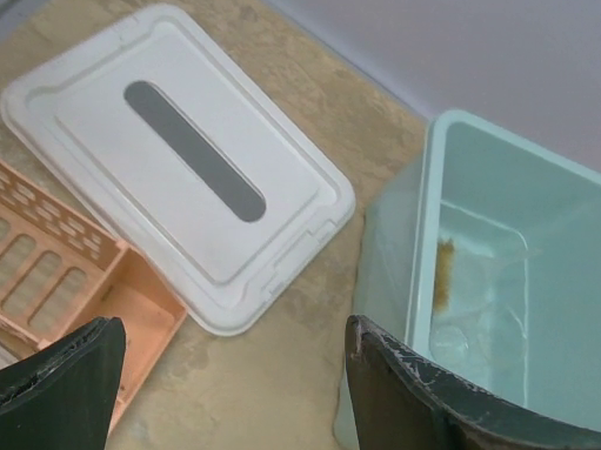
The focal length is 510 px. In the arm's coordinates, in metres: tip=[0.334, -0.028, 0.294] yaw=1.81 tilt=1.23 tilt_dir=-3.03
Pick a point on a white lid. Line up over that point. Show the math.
White lid: pixel (142, 115)
Going straight down, the gripper lands at: (123, 398)
Offset right in the picture: about -0.010 m (as if seen from straight overhead; perspective puts the point's pixel right of the landing spot)
Offset up in the picture: about 0.243 m
Picture right, in the arm's axes = (cos(yaw), sin(yaw)) = (cos(1.81), sin(1.81)) = (-0.237, 0.972)
Picture up, in the arm's axes = (-sin(yaw), cos(yaw)) = (-0.972, -0.237)
Move = offset right * picture right + offset up * picture up = -0.010 * (-0.237, 0.972) + 0.243 * (-0.972, -0.237) = (-0.234, -0.067) m
Goal = tip + move = (0.334, -0.028) + (-0.234, -0.067) = (0.100, -0.095) m
Length of the move = sqrt((-0.234)^2 + (-0.067)^2) = 0.243 m
Lined up to begin with (within 0.02 m)? 0.243 >= 0.02, so no
